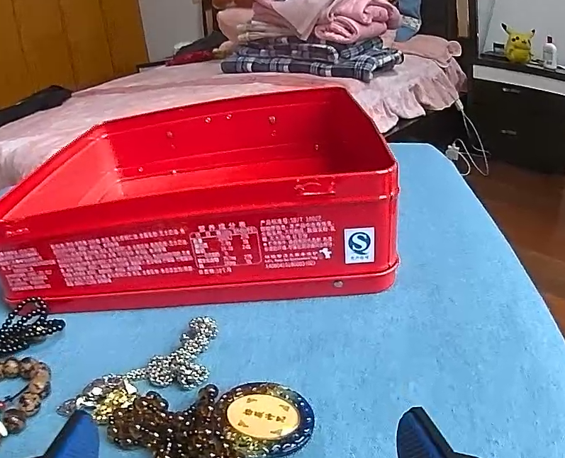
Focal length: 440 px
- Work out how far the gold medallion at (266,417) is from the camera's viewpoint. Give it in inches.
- 6.0 in.
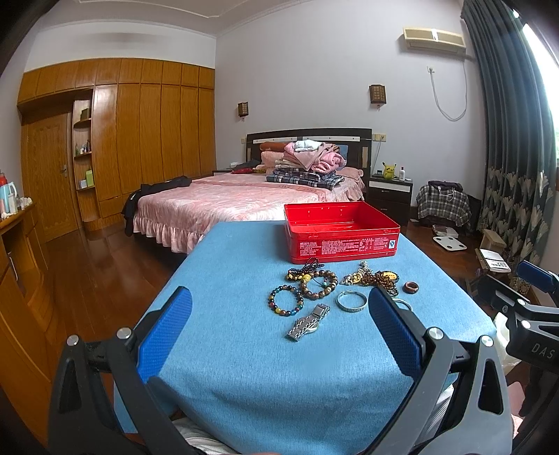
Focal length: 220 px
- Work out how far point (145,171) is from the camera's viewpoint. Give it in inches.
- 104.3 in.
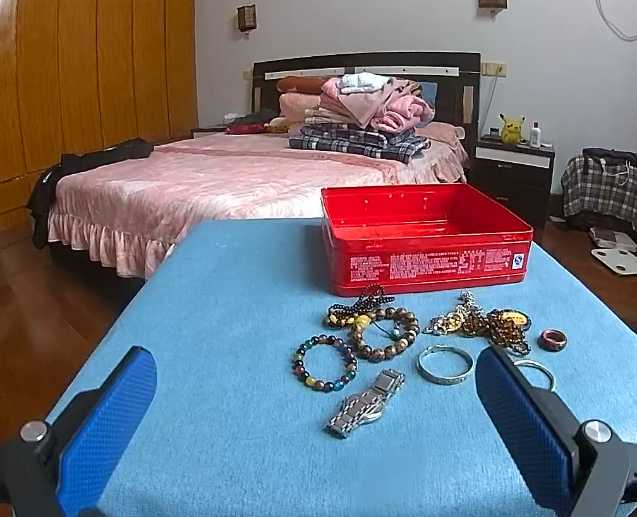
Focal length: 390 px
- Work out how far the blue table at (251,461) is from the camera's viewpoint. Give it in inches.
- 8.9 in.
